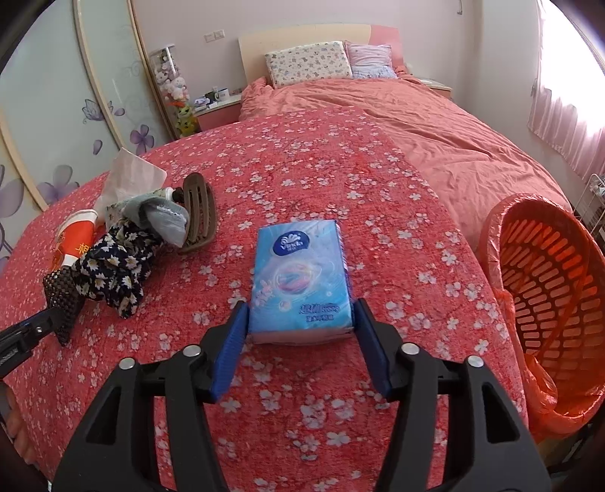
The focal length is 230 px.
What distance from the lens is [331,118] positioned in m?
0.31

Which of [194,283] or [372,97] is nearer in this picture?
[194,283]

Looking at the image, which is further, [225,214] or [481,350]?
[225,214]

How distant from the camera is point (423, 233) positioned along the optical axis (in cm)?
15.4

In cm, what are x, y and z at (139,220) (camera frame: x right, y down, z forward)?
(-11.4, -1.8, 13.2)

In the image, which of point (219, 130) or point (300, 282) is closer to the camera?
point (300, 282)

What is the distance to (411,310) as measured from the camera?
12.1 cm

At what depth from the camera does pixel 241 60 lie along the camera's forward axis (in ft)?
4.88

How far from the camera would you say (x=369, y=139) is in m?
0.25

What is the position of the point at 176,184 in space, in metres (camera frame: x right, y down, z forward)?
(-0.151, -0.074, 0.241)

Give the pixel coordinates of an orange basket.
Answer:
(548, 287)

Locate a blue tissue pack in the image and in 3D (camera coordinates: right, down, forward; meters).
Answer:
(300,276), at (-0.001, 0.015, 0.119)

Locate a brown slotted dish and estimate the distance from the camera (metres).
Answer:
(200,211), 0.172 metres

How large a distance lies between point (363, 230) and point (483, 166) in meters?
0.80

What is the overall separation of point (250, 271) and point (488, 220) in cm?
22.0

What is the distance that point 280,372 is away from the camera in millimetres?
108

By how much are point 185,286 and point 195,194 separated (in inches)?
3.18

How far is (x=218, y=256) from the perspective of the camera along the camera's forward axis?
162 millimetres

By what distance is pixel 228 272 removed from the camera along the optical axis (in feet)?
0.50
